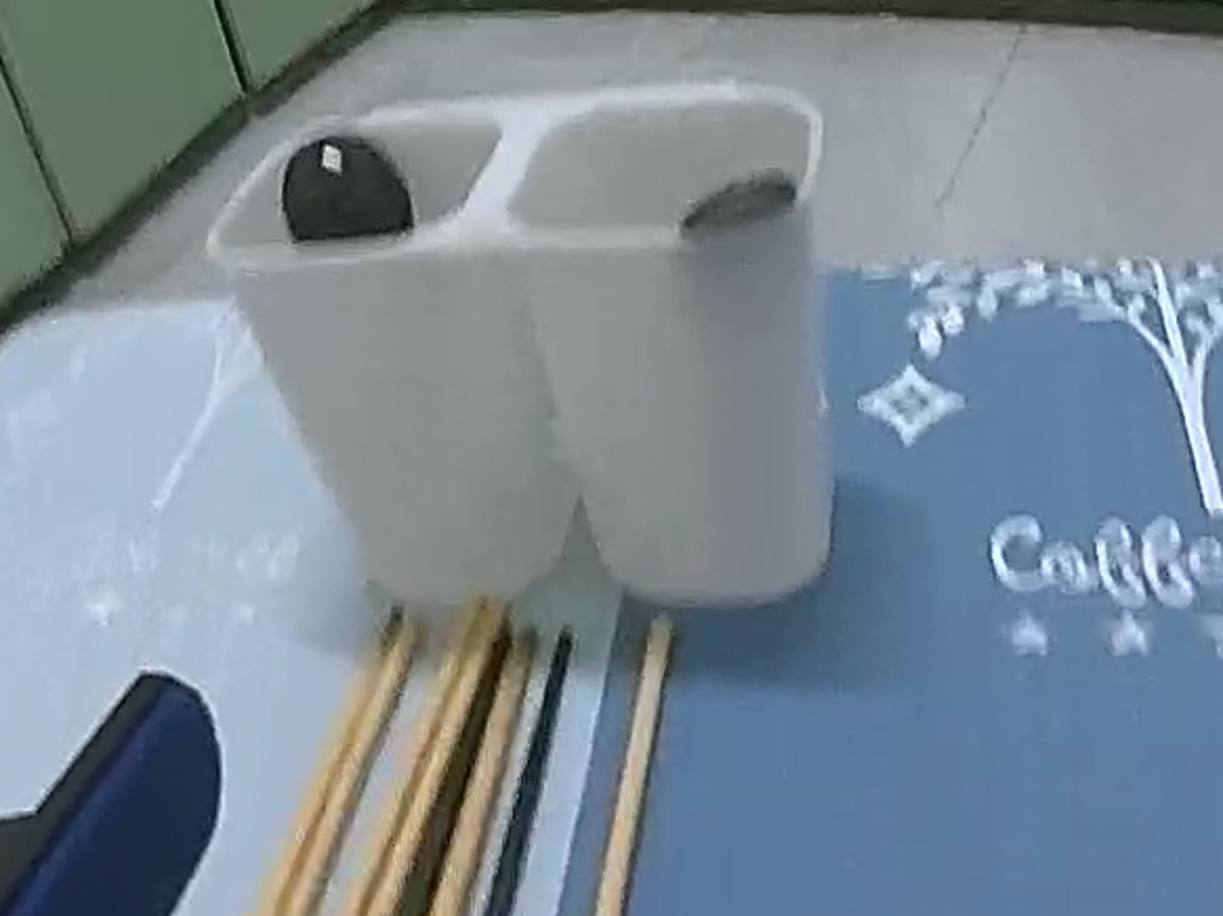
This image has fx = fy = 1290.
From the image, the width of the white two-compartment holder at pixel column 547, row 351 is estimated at 14.1cm.
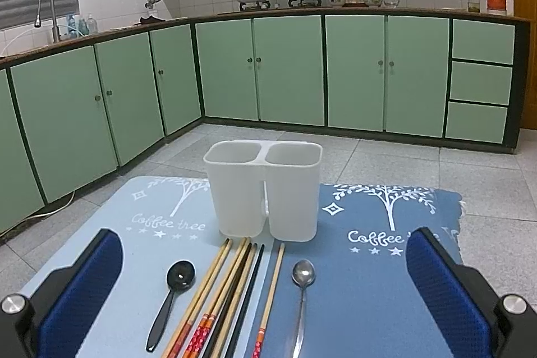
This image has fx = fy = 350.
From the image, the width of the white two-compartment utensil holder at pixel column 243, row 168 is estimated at 14.1cm.
